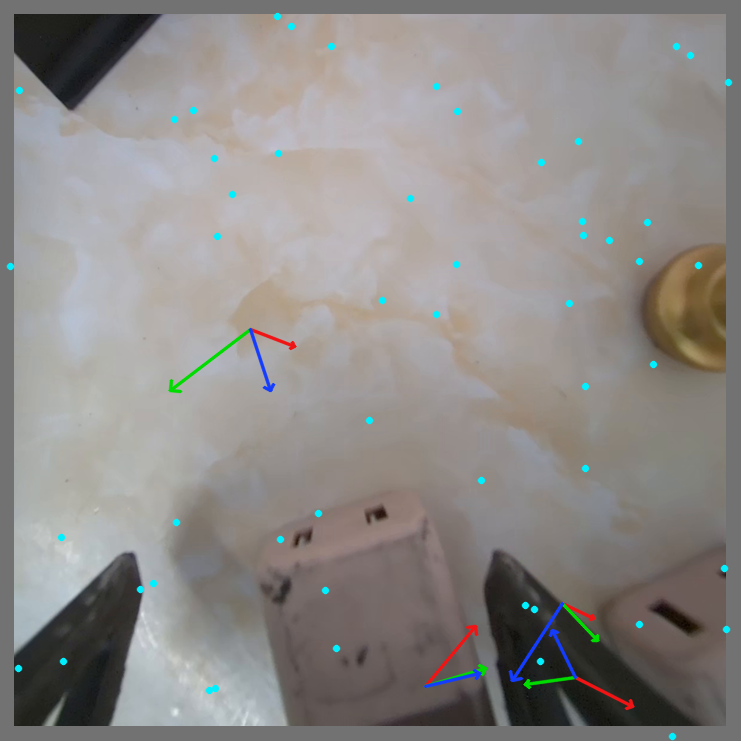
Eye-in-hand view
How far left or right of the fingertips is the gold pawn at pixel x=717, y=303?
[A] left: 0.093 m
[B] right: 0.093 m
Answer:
B
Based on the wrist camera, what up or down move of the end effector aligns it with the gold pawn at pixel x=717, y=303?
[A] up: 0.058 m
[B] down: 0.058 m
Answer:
A
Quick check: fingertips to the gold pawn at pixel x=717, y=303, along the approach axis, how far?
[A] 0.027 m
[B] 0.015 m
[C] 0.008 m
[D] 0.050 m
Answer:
A
